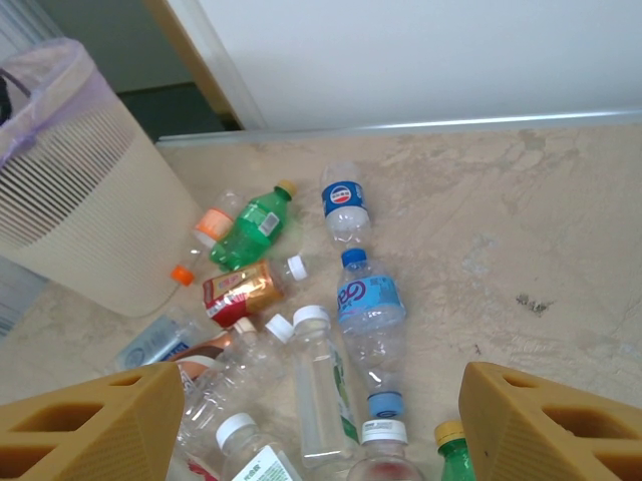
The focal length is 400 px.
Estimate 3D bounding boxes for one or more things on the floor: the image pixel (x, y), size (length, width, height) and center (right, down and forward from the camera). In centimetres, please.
- clear plastic bottle: [328, 433], [15.3, 4.9, 5.6], [0.3, 14.5, 39.9] cm
- clear plastic bottle: [371, 319], [18.9, 6.7, 5.2], [5.7, 8.8, 42.1] cm
- clear plastic bottle: [247, 291], [12.8, 5.0, 6.0], [-7.5, 6.4, 49.6] cm
- clear plastic bottle: [346, 212], [11.3, 5.3, 6.2], [3.6, -4.2, 52.7] cm

